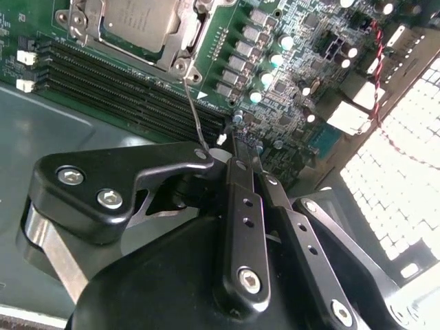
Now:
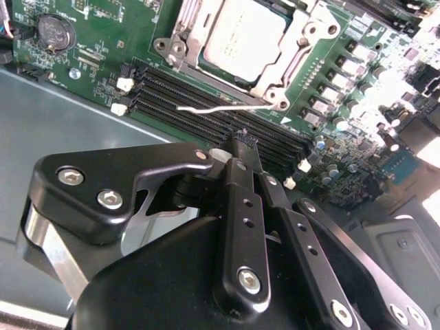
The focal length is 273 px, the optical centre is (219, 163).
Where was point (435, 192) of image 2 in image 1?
[350, 160]
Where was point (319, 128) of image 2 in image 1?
[236, 102]
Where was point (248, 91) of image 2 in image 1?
[155, 63]
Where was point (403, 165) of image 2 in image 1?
[324, 138]
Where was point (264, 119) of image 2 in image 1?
[180, 94]
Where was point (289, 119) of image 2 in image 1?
[205, 94]
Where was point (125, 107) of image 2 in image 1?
[31, 83]
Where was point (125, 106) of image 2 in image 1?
[31, 83]
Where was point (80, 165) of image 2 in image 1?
on the gripper
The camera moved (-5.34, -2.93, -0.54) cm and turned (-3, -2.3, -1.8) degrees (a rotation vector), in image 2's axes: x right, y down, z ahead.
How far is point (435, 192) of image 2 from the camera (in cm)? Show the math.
Same point in image 1: (350, 160)
Lens distortion: small
Corrected for the turn = (350, 160) rotated by (3, 2.3, 1.8) degrees = (364, 150)
Shift in x = 364 - 435 = -71 px
Pixels from centre = 364 - 219 = 145 px
Depth = (focal length * move right - pixels from centre * move ahead) / shift = (273 * (-5.34) - 145 * (-0.54)) / (-71) = (-1457.82 - (-78.3)) / (-71) = -1379.52 / (-71) = 19.4 cm
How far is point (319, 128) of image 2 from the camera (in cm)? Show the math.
Same point in image 1: (236, 102)
Lens distortion: small
Corrected for the turn = (236, 102) rotated by (3, 2.3, 1.8) degrees = (250, 87)
Shift in x = 250 - 319 = -69 px
Pixels from centre = 250 - 219 = 31 px
Depth = (focal length * move right - pixels from centre * move ahead) / shift = (273 * (-5.34) - 31 * (-0.54)) / (-69) = (-1457.82 - (-16.74)) / (-69) = -1441.08 / (-69) = 20.9 cm
